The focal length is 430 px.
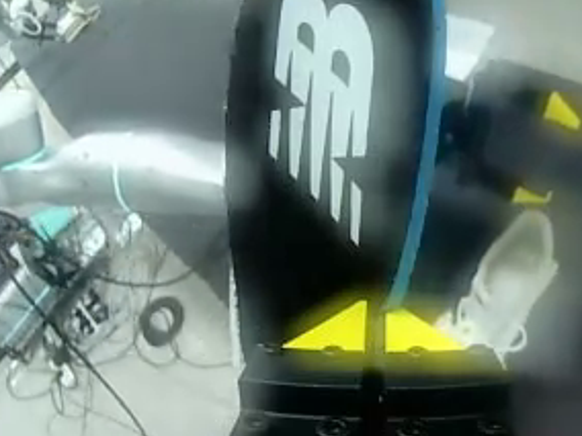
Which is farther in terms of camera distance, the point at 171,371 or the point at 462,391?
the point at 171,371

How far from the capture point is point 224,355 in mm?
1487

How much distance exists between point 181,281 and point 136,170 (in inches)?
51.37

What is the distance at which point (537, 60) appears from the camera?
1745mm

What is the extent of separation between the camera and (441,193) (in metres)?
0.66

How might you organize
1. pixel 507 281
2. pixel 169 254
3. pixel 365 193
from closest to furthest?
pixel 365 193 < pixel 507 281 < pixel 169 254

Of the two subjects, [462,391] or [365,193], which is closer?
[462,391]

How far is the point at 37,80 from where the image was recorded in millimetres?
1526

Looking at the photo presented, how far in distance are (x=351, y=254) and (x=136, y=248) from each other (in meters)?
1.90

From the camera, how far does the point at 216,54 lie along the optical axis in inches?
43.70

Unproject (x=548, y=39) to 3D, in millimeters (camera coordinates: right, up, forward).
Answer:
(1300, 895, 1792)

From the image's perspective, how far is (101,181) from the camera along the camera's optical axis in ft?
1.61

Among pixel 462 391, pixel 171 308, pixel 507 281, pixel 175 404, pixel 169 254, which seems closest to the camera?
pixel 462 391

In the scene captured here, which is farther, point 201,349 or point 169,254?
point 169,254

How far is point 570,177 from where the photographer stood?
58.2 cm

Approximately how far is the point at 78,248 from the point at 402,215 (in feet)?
6.76

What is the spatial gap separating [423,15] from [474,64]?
0.66 metres

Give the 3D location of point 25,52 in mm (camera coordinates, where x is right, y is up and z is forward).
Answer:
(-1445, 766, 1849)

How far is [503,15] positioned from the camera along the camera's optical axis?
78.50 inches

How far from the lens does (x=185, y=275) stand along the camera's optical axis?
1.62m

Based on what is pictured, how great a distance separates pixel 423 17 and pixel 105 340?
1885mm

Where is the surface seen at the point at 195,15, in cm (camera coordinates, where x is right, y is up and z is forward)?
(-34.1, 64.7, 130.1)

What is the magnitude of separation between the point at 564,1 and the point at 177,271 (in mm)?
2501
